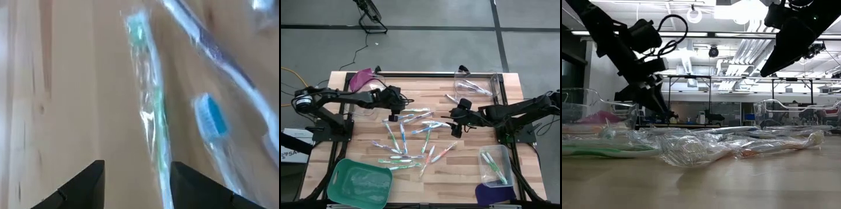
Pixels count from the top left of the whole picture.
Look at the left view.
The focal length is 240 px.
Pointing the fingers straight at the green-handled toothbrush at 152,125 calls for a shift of 15 mm to the right and 2 mm up.
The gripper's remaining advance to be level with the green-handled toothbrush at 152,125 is 70 mm.
